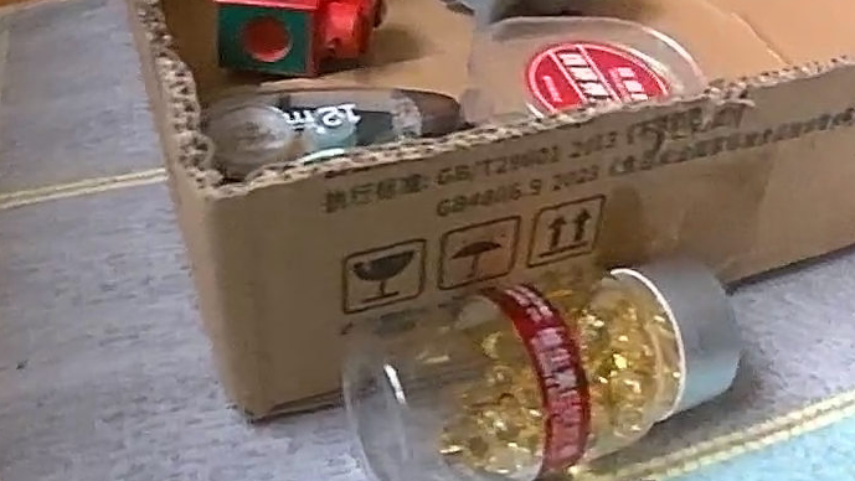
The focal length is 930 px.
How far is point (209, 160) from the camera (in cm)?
19.3
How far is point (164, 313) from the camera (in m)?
0.27
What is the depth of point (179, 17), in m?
0.37
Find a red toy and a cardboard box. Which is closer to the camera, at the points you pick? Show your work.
Red toy: pixel (286, 21), depth ~ 30.5 cm
Cardboard box: pixel (823, 128), depth ~ 22.7 cm
Compare the depths: 22.7 < 30.5
Closer to the camera: cardboard box
